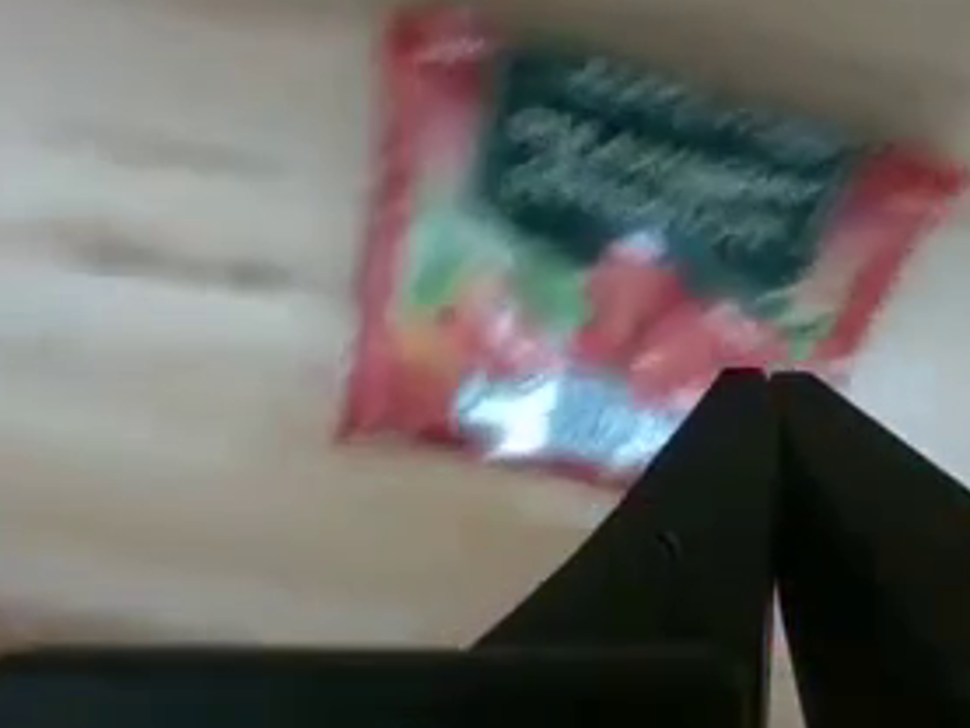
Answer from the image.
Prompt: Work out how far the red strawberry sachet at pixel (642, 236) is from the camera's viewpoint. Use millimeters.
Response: About 136 millimeters from the camera.

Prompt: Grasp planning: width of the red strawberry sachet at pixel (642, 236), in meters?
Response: roughly 0.064 meters

